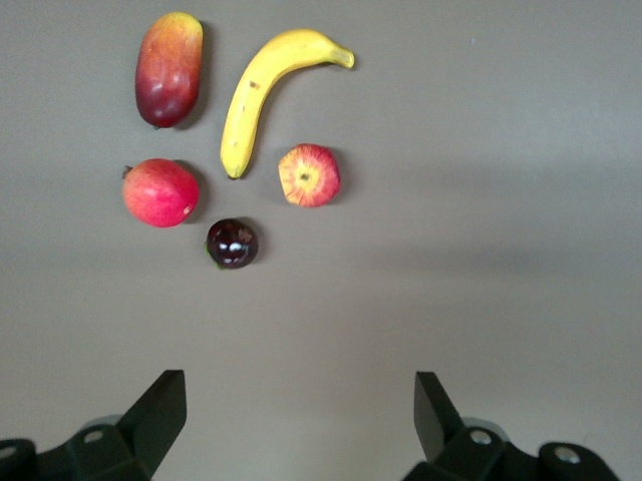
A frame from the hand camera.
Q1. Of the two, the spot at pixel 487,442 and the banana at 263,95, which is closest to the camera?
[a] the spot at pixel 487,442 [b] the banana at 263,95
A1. a

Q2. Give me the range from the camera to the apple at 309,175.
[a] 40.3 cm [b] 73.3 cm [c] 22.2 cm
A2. a

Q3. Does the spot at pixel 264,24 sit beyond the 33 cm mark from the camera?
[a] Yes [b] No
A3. a

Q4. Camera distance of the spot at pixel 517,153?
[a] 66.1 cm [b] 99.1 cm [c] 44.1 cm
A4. c

